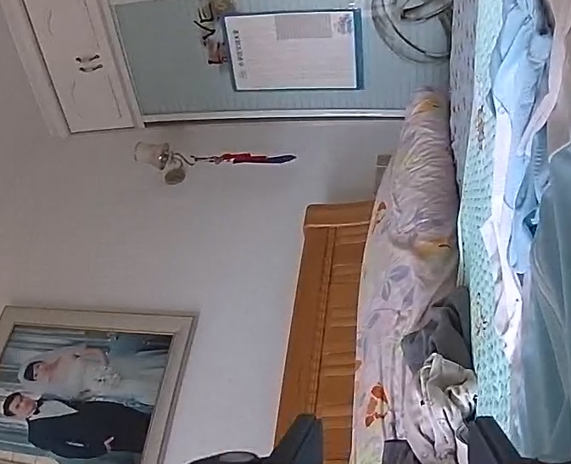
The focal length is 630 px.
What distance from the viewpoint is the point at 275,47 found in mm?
2772

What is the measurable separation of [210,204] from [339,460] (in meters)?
1.37

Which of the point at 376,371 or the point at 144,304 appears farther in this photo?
the point at 144,304

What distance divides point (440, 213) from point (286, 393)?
2.448 ft

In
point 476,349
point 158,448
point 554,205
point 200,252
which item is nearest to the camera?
point 554,205

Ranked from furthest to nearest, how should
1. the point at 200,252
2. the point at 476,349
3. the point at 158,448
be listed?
1. the point at 200,252
2. the point at 158,448
3. the point at 476,349

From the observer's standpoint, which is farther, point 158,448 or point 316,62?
point 316,62

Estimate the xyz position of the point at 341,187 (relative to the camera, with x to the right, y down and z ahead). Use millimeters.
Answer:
(232, -189, 2651)

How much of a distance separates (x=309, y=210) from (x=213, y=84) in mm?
978

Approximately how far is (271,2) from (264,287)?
1.22m

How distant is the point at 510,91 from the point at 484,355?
1.537 feet

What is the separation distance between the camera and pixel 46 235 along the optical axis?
2.70m

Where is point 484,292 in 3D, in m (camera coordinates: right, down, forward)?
(0.274, 0.082, 0.846)

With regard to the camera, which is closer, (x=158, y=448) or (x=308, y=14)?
(x=158, y=448)

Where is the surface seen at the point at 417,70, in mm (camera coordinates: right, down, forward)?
(566, -724, 2722)

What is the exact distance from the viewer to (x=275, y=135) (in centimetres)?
295.8

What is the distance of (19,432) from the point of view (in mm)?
2021

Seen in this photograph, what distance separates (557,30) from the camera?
33.2cm

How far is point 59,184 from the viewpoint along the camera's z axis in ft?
9.62

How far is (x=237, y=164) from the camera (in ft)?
9.32

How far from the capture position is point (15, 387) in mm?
2154

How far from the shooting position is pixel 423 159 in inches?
64.50

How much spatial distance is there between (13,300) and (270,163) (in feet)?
4.07
